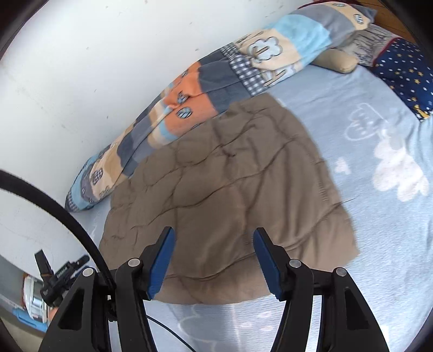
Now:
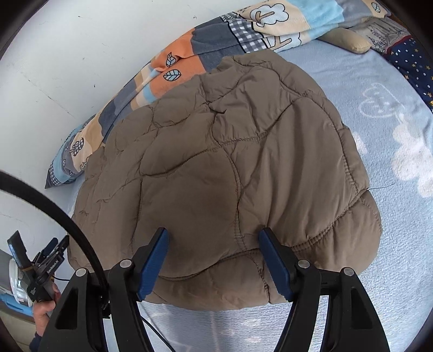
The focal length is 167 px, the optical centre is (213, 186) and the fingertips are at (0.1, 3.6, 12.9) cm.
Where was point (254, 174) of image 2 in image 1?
[257, 199]
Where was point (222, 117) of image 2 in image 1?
[233, 159]
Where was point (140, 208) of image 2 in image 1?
[177, 232]
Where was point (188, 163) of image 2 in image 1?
[211, 197]
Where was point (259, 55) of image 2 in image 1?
[259, 102]
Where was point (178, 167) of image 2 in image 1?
[204, 200]
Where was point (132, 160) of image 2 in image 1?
[165, 194]
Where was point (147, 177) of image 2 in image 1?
[181, 208]
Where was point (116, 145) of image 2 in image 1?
[145, 180]
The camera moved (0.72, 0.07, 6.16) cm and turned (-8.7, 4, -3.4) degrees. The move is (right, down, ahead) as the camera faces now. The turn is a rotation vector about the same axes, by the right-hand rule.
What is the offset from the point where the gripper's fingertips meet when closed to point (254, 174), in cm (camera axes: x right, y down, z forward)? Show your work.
Same point in image 1: (257, 199)
Lens distortion: small
With the camera's turn undone = (257, 199) rotated by (8.7, -4, 3.4) degrees = (245, 176)
Parallax in x = 245 - 254 = -9 px, too small to triangulate
Estimated depth ≈ 11.7 cm
Right of the camera = (x - centre x) × depth / focal length = (254 - 213) × 11.7 / 167 = 2.9 cm
Down from the camera = (y - centre y) × depth / focal length = (174 - 186) × 11.7 / 167 = -0.8 cm
From the fingertips = (right, down, depth) - fingertips = (2.9, -0.8, 11.7) - (0.1, 3.6, 12.9) = (2.8, -4.4, -1.2) cm
Between the fingers? no
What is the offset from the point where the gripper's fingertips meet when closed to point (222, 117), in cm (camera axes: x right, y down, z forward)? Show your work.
Same point in image 1: (233, 159)
Lens distortion: too large to triangulate
Estimated depth ≈ 15.8 cm
Right of the camera ≈ 0.9 cm
Down from the camera ≈ -7.0 cm
From the fingertips = (right, down, depth) - fingertips = (0.9, -7.0, 15.8) - (0.1, 3.6, 12.9) = (0.8, -10.6, 2.9) cm
Between the fingers? no
